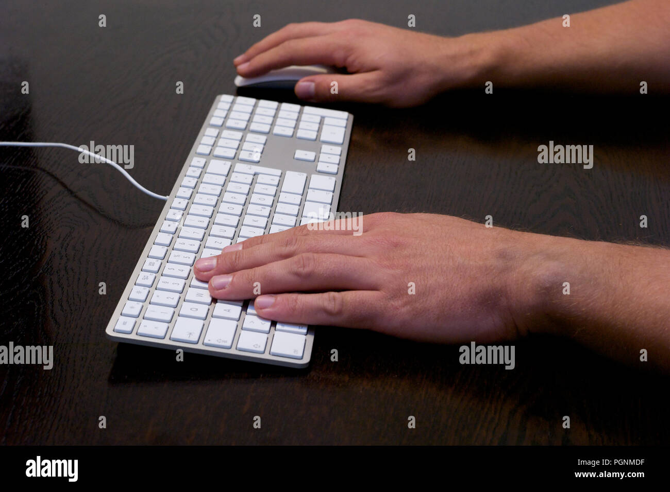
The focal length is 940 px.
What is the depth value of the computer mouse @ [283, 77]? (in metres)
about 0.813 m

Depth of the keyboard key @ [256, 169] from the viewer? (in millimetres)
about 690 mm

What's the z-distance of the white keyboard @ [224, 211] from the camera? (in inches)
about 25.5 in

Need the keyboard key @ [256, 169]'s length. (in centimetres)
about 3.4 cm

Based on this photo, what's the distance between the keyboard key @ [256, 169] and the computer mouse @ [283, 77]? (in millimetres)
about 153 mm

